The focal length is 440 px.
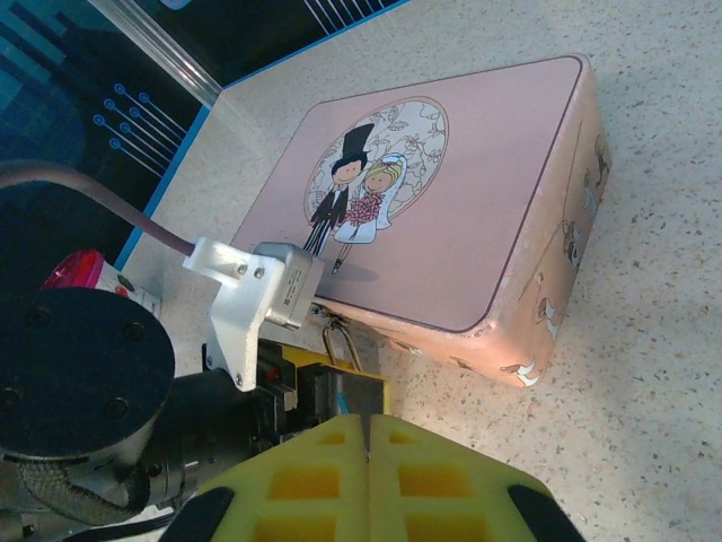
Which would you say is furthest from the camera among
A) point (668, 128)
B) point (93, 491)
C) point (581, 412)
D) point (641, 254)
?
point (668, 128)

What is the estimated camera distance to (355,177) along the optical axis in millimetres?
308

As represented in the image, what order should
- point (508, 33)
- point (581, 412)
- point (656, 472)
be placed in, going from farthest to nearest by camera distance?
point (508, 33) > point (581, 412) > point (656, 472)

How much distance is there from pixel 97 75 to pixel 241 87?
24.1 cm

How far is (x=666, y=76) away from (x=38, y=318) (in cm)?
38.6

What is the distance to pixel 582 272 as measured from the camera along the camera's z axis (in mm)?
271

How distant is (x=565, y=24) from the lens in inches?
15.26

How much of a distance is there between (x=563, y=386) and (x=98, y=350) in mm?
227

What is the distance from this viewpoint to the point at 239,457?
21.0 centimetres

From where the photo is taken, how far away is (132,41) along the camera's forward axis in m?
0.791

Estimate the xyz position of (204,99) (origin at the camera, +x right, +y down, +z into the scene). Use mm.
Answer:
(-323, -359, 897)

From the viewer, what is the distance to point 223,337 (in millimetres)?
225

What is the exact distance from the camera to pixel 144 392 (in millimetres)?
139

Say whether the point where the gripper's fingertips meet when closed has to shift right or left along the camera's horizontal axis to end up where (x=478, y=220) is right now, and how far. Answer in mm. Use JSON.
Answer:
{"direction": "right", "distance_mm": 58}

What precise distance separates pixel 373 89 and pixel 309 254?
0.359 meters

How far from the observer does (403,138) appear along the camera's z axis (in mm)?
297

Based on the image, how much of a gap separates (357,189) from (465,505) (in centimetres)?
25.7

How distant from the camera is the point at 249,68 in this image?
2.736 feet

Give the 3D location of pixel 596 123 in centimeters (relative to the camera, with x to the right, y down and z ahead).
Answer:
(13.7, -8.9, 25.6)

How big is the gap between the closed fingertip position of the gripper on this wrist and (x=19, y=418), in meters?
0.098

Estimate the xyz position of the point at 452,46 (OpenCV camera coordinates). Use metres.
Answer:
(0.097, -0.246, 0.471)

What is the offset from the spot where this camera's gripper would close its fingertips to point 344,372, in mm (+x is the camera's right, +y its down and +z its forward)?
(-11, 16, 139)

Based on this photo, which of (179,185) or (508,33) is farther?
(179,185)

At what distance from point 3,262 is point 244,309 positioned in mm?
642

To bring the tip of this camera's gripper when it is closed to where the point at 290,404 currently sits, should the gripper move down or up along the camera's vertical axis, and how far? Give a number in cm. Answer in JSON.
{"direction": "down", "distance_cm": 2.7}

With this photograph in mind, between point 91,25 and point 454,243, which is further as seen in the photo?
point 91,25

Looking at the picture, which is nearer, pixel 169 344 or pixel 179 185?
pixel 169 344
